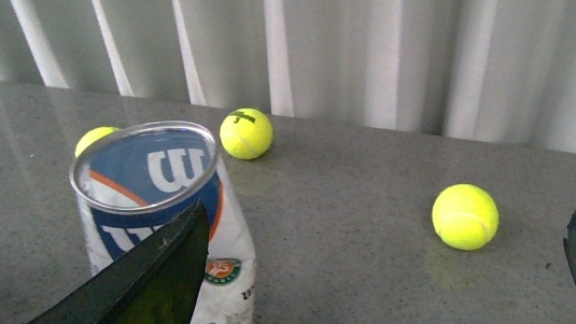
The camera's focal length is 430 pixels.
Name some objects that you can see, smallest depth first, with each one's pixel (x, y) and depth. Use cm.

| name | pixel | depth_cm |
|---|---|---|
| yellow tennis ball | [465, 217] | 42.8 |
| yellow tennis ball | [96, 134] | 52.7 |
| yellow tennis ball | [247, 134] | 56.0 |

